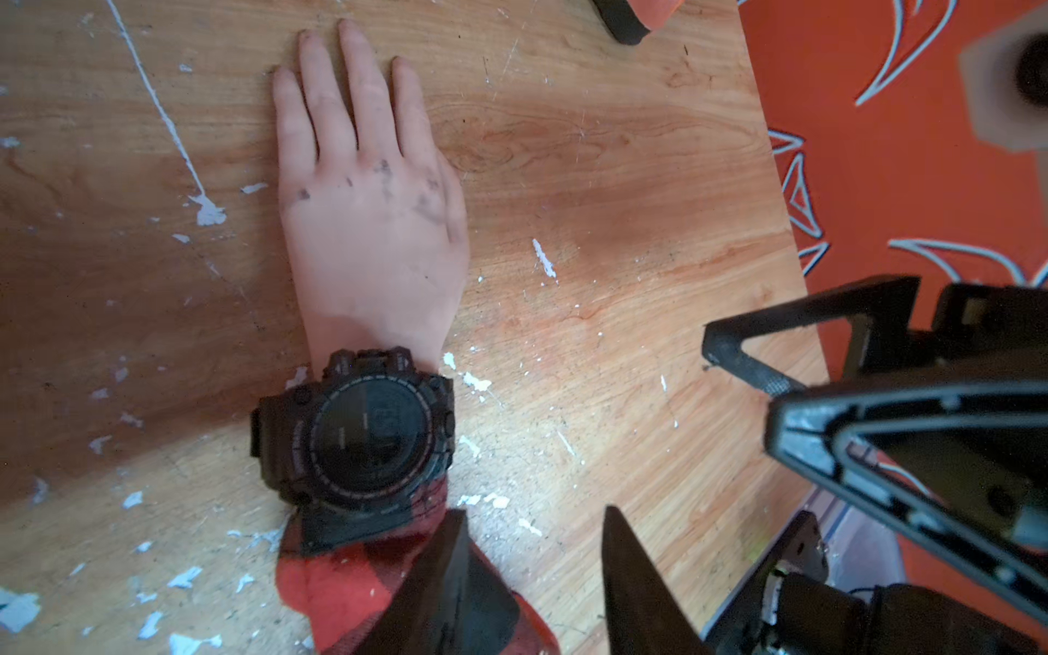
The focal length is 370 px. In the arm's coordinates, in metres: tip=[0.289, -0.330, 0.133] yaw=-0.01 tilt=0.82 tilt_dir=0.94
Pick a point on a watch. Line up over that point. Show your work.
Watch: at (355, 435)
Where the gripper would land: (450, 476)
Error right in the picture ≈ -0.036 m
Error up in the picture ≈ 0.018 m
Picture right, in the arm's axes = (cos(yaw), sin(yaw)) = (cos(-0.01), sin(-0.01)) = (1.000, -0.010)
Picture up, in the arm's axes = (-sin(yaw), cos(yaw)) = (0.010, 1.000)
Move = error right × picture right + error up × picture up = -0.036 × (1.000, -0.010) + 0.018 × (0.010, 1.000) = (-0.036, 0.018) m
Goal = tip + move = (0.289, -0.330) + (-0.036, 0.018) = (0.253, -0.312) m
Length of the move = √((-0.036)² + 0.018²) = 0.040 m
Already lined up (within 0.02 m)? 0.040 ≥ 0.02, so no
